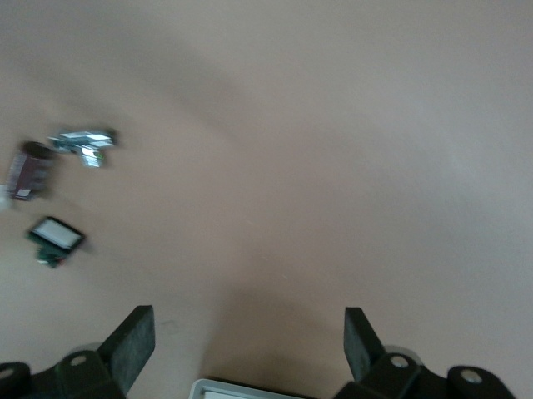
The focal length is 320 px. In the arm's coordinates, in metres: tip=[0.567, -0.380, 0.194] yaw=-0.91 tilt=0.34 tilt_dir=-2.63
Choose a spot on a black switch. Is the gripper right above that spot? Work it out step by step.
Black switch: at (53, 238)
Spot straight below the gripper: (267, 184)
Offset right in the image: about -0.248 m
Offset up in the image: about -0.058 m
Image right, in the arm's axes = (cos(yaw), sin(yaw)) = (cos(-0.91), sin(-0.91)) = (0.614, -0.790)
Image up, in the arm's axes = (-sin(yaw), cos(yaw)) = (0.790, 0.614)
Move = offset right * image right + offset up * image up = -0.248 * (0.614, -0.790) + (-0.058) * (0.790, 0.614) = (-0.198, 0.160) m
New position = tip + move = (0.567, -0.380) + (-0.198, 0.160) = (0.369, -0.220) m
Length of the move = sqrt((-0.198)^2 + 0.160^2) = 0.255 m
Lined up (within 0.02 m)? 0.255 >= 0.02, so no
